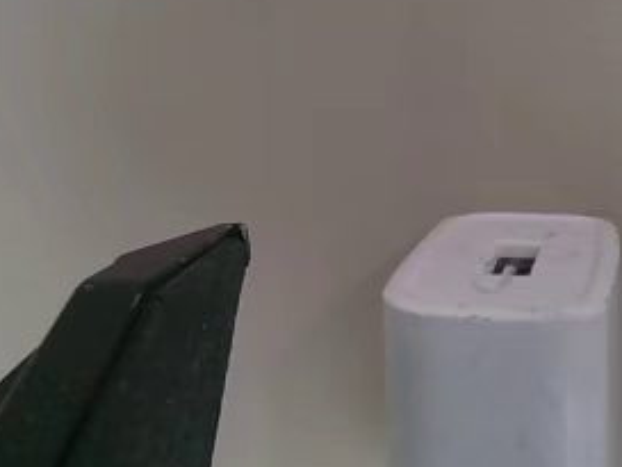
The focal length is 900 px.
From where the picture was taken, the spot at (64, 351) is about 7.4 cm away.
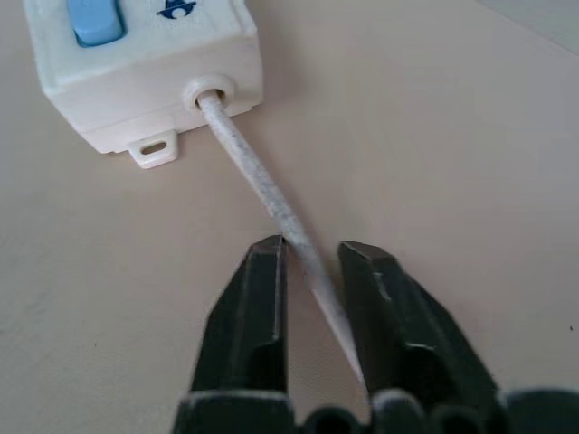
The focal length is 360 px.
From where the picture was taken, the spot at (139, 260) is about 11.1 cm away.
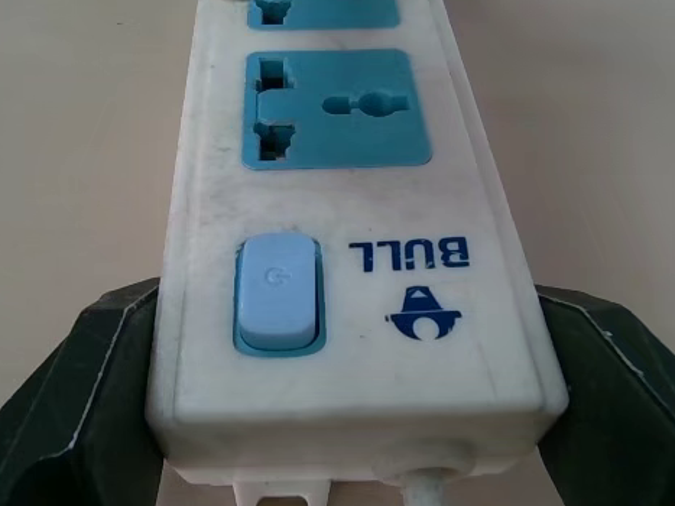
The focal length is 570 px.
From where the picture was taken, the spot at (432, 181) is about 9.2 cm away.
